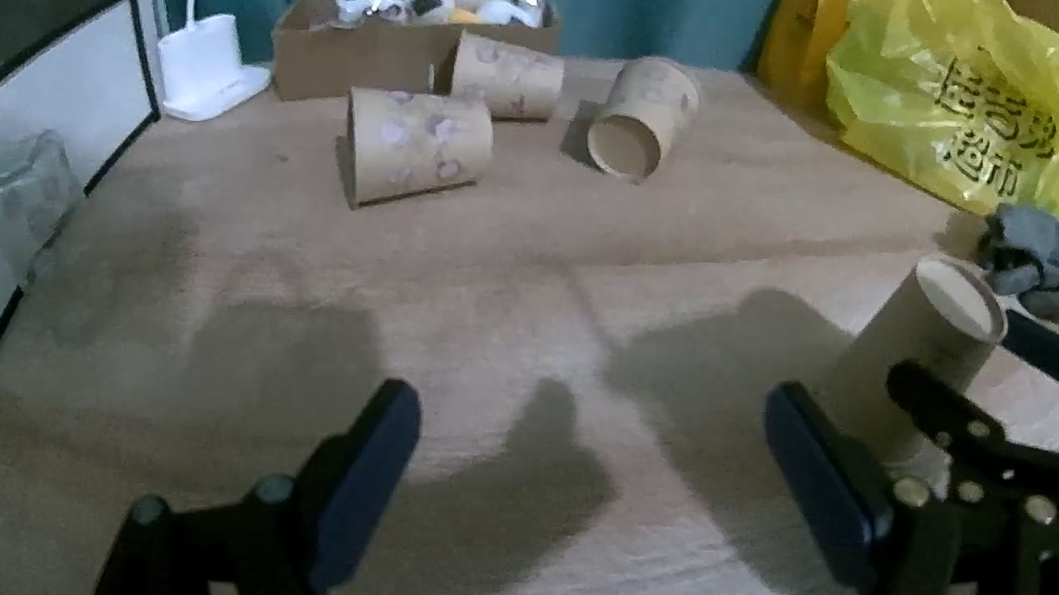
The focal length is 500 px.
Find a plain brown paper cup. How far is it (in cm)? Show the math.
Position in the image: (652, 103)
Endpoints: (607, 99), (676, 137)
Size in the image = √((676 - 607)² + (137 - 99)²) = 79 px
Real size ≈ 5.3 cm
Distance = focal length · real size / size in the image = 500 · 5.3 / 79 = 33.5 cm
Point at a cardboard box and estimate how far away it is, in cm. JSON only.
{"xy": [316, 62], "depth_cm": 35.9}
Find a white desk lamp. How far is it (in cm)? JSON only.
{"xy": [207, 81], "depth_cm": 35.1}
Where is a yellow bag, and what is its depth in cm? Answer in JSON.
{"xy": [956, 91], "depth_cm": 38.3}
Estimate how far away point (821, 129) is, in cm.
48.8
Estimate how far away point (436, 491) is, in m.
0.166
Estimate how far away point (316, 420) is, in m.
0.176
